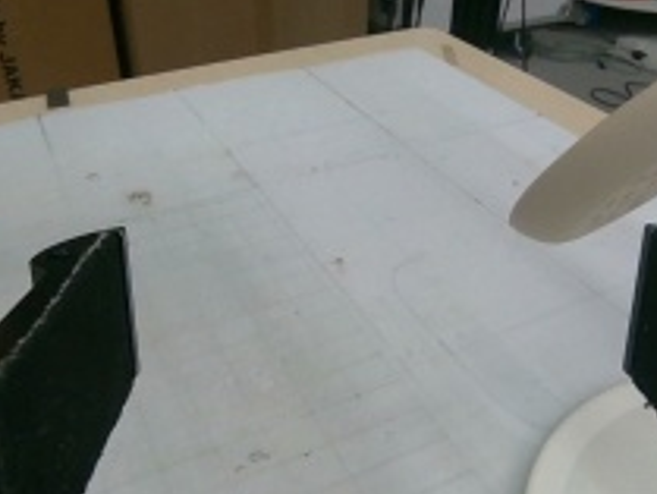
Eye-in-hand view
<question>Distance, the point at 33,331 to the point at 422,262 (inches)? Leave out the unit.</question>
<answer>13.8</answer>
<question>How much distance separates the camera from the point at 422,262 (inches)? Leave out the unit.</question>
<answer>16.2</answer>
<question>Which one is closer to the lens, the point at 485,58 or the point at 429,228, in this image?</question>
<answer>point at 429,228</answer>
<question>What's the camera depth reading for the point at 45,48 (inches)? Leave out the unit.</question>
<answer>70.8</answer>
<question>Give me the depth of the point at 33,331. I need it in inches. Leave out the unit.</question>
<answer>2.8</answer>
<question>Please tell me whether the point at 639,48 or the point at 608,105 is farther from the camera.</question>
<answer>point at 639,48</answer>
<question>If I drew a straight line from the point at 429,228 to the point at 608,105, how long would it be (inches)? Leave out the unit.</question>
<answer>87.6</answer>
